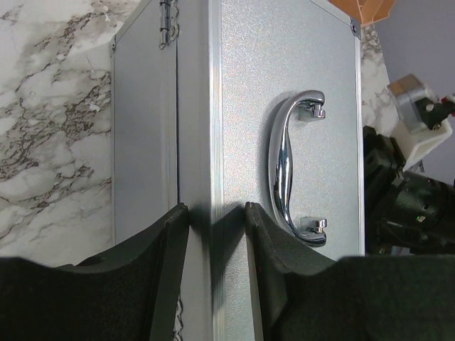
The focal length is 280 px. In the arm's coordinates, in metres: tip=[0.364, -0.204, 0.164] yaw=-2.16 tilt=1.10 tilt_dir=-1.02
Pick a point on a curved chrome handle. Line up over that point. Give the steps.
Curved chrome handle: at (283, 167)
Where the gripper would land: (216, 208)
Error right in the image: about 0.030 m
Error up in the image: about 0.022 m
Image right, in the arm's axes = (cos(yaw), sin(yaw)) = (cos(-2.16), sin(-2.16)) = (-0.556, -0.831)
Image up, in the arm's axes = (-sin(yaw), cos(yaw)) = (0.831, -0.556)
Move = error right * image right + error up * image up = 0.030 * (-0.556, -0.831) + 0.022 * (0.831, -0.556) = (0.002, -0.037) m
New position = tip + move = (0.364, -0.204) + (0.002, -0.037) = (0.366, -0.241) m
Distance to move = sqrt(0.002^2 + (-0.037)^2) = 0.037 m
Lined up already (within 0.02 m)? 0.037 >= 0.02, so no
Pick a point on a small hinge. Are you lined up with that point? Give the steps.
Small hinge: at (166, 17)
Where the gripper would land: (216, 208)
Error right in the image: about -0.021 m
Error up in the image: about 0.109 m
Image right, in the arm's axes = (cos(yaw), sin(yaw)) = (cos(-2.16), sin(-2.16)) = (-0.556, -0.831)
Image up, in the arm's axes = (-sin(yaw), cos(yaw)) = (0.831, -0.556)
Move = error right * image right + error up * image up = -0.021 * (-0.556, -0.831) + 0.109 * (0.831, -0.556) = (0.102, -0.043) m
New position = tip + move = (0.364, -0.204) + (0.102, -0.043) = (0.466, -0.247) m
Distance to move = sqrt(0.102^2 + (-0.043)^2) = 0.111 m
Lined up (within 0.02 m)? 0.111 >= 0.02, so no
